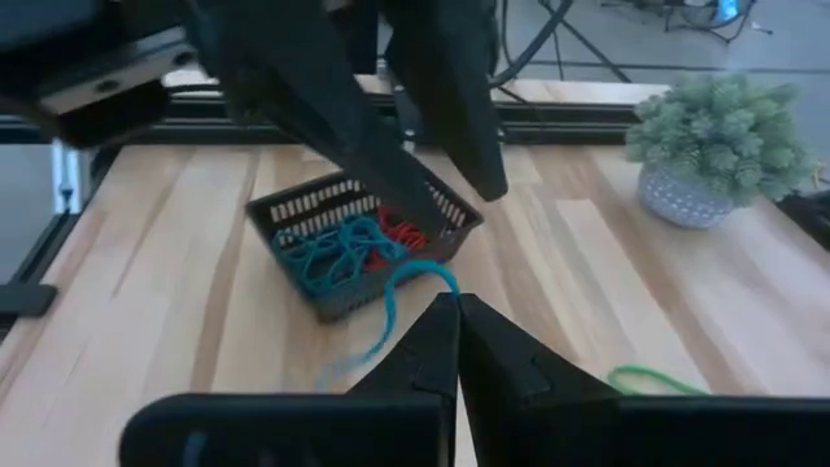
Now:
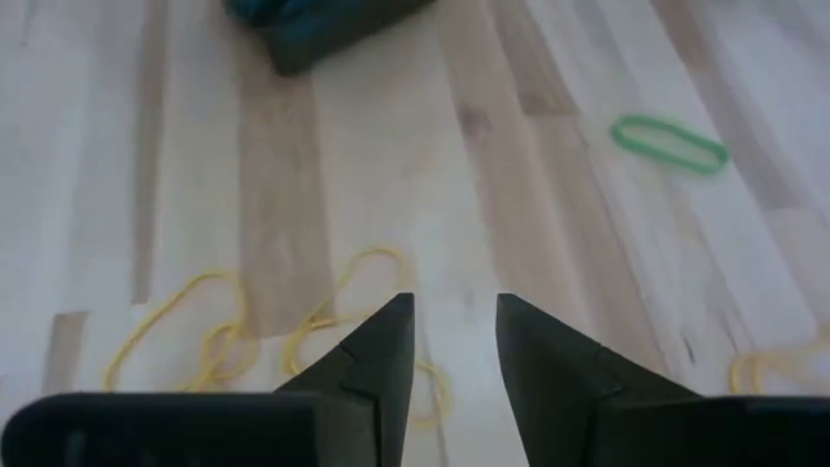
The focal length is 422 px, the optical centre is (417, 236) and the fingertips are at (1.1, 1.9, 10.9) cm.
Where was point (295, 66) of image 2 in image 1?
[334, 317]
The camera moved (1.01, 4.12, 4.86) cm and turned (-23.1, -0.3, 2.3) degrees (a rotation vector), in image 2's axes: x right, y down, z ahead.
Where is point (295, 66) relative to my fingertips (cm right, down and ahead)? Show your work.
In image 1: (334, 317)
Lens distortion: small
Without the rotation = (334, 317) rotated by (23.1, 0.3, -2.3) degrees = (336, 148)
Parallax in y = 148 - 66 = 82 px
Pixels from centre = 148 - 236 = -88 px
Depth = (focal length * move down - pixels from centre * move ahead) / parallax = (422 * 4.12 - (-88) * 4.86) / 82 = (1738.64 - (-427.68)) / 82 = 2166.32 / 82 = 26.4 cm
Right of the camera = (x - centre x) * depth / focal length = (295 - 417) * 26.4 / 422 = -7.6 cm
Down from the camera = (y - centre y) * depth / focal length = (66 - 236) * 26.4 / 422 = -10.6 cm
From the fingertips = (right, down, depth) - fingertips = (-7.6, -10.6, 26.4) - (1.1, 1.9, 10.9) = (-8.7, -12.5, 15.5) cm
Between the fingers? no
